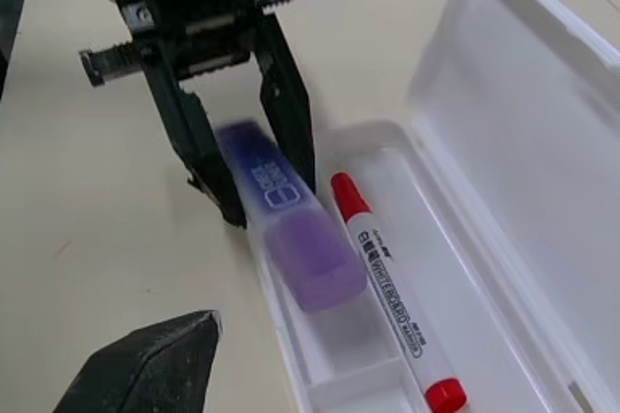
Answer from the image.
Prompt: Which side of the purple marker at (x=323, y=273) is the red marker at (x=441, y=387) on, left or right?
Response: right

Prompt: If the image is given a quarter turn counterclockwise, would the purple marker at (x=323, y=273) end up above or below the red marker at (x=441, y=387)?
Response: below

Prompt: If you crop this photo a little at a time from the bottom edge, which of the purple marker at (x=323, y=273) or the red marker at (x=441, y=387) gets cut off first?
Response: the red marker

